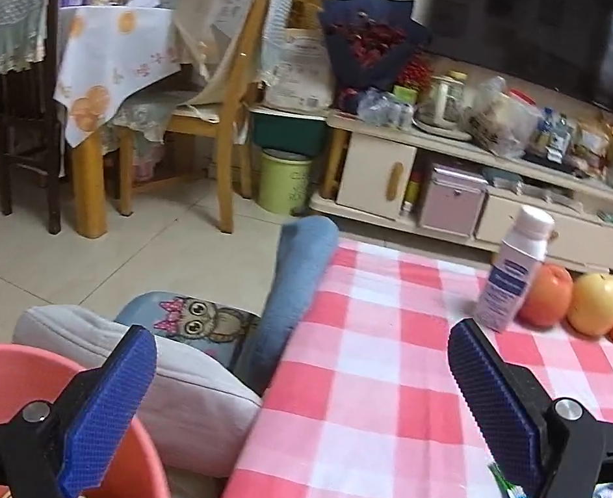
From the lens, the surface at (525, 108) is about 1.2 meters away.
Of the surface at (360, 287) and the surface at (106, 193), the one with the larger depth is the surface at (106, 193).
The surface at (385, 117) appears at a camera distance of 1.3 meters.
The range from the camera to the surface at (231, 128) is 1.3 meters.
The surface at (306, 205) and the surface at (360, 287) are 1.2 meters apart.
